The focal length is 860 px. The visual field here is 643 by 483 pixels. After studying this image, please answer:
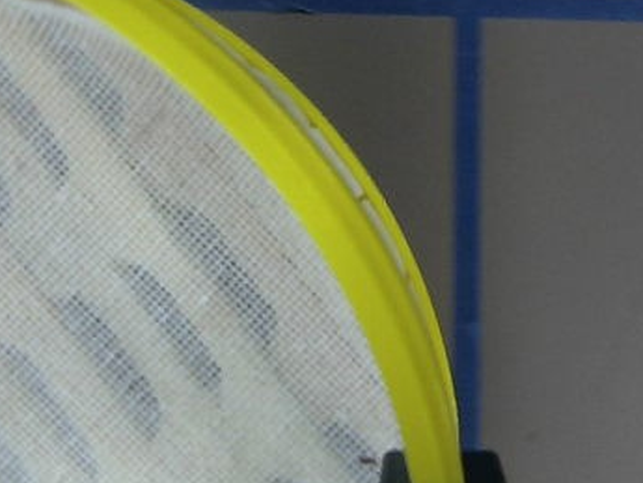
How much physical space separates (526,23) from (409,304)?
21.9 cm

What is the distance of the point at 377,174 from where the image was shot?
324 millimetres

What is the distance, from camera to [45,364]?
0.552ft

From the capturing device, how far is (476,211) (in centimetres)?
32.1

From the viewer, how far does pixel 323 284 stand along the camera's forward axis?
155 mm

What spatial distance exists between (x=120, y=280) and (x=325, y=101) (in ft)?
0.572

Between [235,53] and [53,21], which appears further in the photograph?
[53,21]

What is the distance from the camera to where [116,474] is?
17.0 centimetres

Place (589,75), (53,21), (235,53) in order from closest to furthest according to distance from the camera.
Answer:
(235,53) → (53,21) → (589,75)

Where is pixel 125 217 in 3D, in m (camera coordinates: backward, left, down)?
(-0.161, 0.036, -0.005)

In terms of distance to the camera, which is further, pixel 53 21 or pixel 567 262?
pixel 567 262

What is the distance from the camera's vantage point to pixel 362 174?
0.148m

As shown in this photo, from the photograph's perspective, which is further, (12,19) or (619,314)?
(619,314)

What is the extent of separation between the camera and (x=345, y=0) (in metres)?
0.319

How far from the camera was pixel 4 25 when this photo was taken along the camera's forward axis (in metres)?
0.156

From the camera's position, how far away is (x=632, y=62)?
313 millimetres

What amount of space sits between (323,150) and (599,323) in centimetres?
21.9

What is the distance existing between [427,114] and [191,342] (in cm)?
18.2

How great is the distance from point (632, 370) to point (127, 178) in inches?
8.89

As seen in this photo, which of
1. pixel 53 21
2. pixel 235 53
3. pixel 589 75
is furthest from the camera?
pixel 589 75

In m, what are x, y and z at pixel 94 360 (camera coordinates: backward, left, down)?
(-0.167, 0.043, 0.022)

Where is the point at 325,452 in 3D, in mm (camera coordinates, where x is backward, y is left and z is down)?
(-163, -1, 39)

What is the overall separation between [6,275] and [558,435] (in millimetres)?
223
